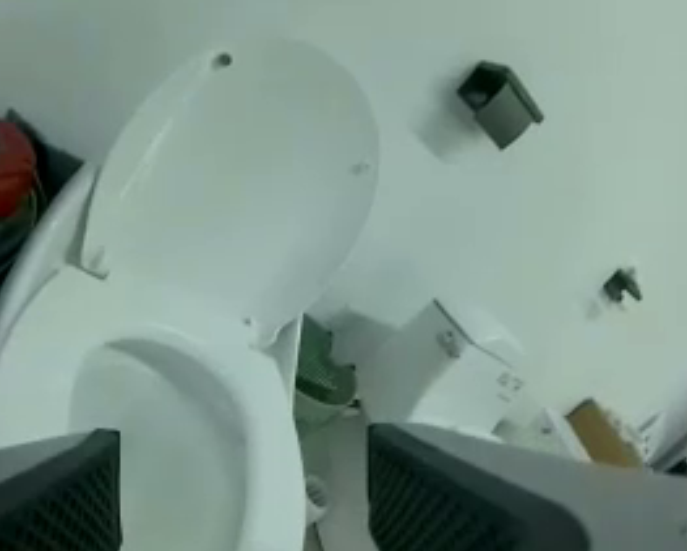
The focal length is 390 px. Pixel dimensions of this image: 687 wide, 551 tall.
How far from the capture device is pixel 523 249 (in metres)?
1.29

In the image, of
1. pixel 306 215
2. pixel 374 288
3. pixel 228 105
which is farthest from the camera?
pixel 374 288

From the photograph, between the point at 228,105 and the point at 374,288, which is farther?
the point at 374,288

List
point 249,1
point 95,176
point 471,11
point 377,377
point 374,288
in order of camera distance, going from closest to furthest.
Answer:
point 95,176 → point 249,1 → point 471,11 → point 377,377 → point 374,288

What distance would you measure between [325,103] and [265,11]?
34.9cm

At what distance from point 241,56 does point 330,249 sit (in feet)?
1.00

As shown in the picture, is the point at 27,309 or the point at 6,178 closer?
the point at 27,309

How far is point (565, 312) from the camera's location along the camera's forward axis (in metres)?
1.59

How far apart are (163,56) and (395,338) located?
0.87 meters

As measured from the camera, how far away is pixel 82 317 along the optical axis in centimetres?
37.5

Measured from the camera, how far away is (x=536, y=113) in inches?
35.05

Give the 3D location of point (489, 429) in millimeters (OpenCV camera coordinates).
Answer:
(440, 452, 1151)

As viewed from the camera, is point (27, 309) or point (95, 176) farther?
point (95, 176)

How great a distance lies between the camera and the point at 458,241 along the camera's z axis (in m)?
1.18

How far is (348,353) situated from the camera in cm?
115.0

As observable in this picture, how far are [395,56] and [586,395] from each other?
2211mm

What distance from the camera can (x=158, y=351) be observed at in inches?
18.94

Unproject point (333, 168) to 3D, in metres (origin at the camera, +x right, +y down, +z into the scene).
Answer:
(-0.012, -0.156, 0.566)

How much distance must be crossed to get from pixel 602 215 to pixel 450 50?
88.2 centimetres

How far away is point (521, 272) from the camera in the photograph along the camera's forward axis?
1.35 metres

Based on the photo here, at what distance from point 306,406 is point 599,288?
1.38 metres

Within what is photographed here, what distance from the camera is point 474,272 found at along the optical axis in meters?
1.28

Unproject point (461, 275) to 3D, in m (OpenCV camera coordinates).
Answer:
(0.370, 0.002, 1.263)
